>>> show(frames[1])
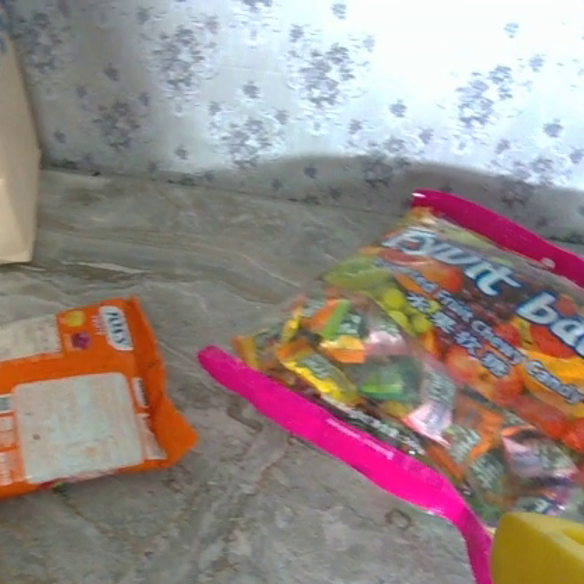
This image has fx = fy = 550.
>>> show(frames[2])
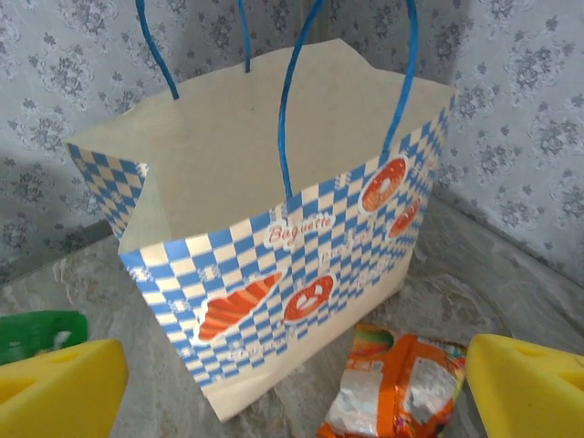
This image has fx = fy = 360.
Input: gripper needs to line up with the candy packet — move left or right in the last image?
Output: right
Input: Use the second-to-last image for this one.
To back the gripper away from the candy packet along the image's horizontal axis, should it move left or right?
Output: right
